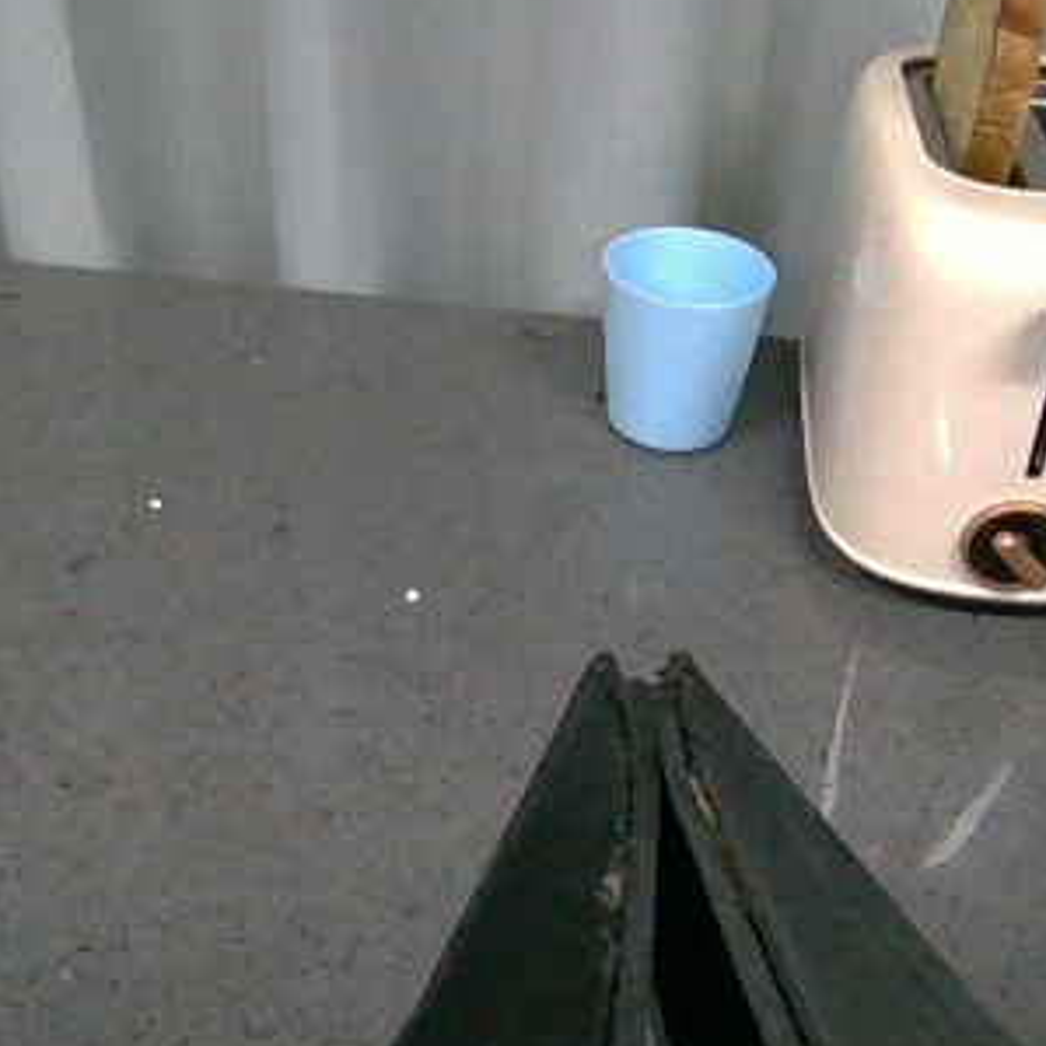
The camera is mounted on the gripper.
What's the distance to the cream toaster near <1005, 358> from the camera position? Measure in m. Looks like 0.480 m.
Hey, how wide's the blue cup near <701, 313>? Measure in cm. Approximately 6.6 cm.
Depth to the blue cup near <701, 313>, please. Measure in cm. It's about 58.7 cm away.
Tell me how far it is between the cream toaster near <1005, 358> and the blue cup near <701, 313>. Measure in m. Best guess: 0.141 m.
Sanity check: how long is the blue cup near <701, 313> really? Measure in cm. Around 10.5 cm long.
